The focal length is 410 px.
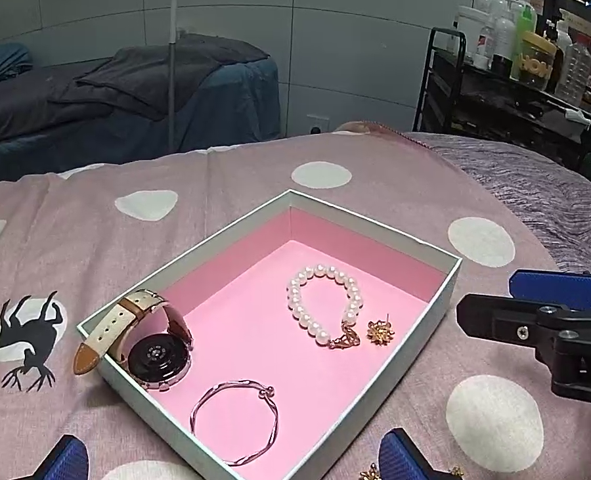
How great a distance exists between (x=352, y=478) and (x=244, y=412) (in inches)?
2.86

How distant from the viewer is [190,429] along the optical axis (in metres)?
0.199

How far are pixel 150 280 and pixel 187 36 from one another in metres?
1.228

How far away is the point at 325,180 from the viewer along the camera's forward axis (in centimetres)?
44.5

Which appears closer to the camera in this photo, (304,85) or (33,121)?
(33,121)

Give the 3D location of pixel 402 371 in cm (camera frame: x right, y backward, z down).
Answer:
(6.5, -22.4, 7.5)

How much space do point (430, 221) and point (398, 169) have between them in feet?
0.378

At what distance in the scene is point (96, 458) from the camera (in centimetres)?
17.2

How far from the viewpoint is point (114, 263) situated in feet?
1.027

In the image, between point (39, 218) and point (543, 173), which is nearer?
point (39, 218)

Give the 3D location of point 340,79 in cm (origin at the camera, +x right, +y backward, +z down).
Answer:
(17.3, -135.6, -57.7)

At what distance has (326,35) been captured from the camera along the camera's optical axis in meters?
1.283

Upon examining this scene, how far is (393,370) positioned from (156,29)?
160.1 centimetres

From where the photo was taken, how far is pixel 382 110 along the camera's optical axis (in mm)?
1377

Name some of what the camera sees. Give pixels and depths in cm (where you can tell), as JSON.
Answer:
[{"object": "pearl bracelet", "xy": [320, 303]}, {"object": "watch", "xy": [159, 356], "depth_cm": 23.3}, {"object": "silver bangle", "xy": [234, 431]}, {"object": "gold earring", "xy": [380, 333], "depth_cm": 26.1}]

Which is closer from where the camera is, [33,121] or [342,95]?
[33,121]

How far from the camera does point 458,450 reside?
0.623 ft

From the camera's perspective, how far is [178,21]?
1.347 metres
